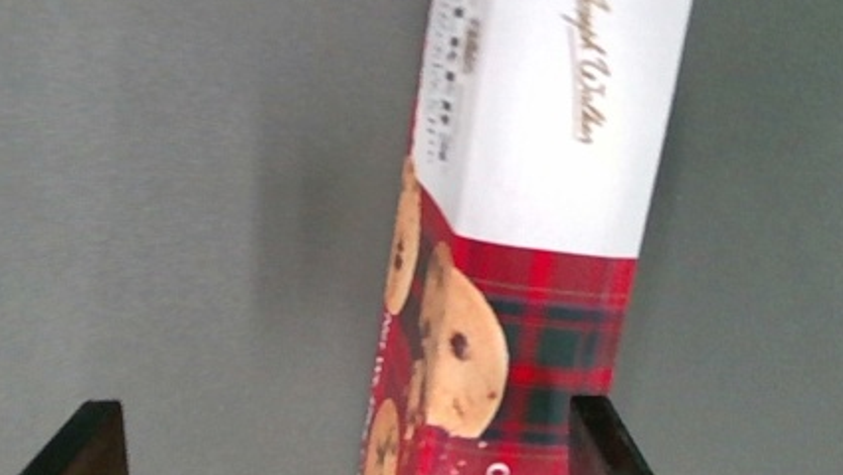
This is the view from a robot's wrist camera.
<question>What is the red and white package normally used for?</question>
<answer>It is normally used to hold and sell cookies.</answer>
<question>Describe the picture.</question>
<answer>A red and white cookie box with a tartan pattern and pictures of chocolate chip cookies lies on a plain grey surface, with two dark gripper fingers at the bottom edge.</answer>
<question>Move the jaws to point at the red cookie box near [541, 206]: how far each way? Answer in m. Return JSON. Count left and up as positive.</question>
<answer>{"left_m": -0.039, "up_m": 0.045}</answer>
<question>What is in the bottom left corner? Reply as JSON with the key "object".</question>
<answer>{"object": "dark gripper finger"}</answer>
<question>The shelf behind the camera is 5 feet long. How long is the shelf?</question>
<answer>5 feet</answer>
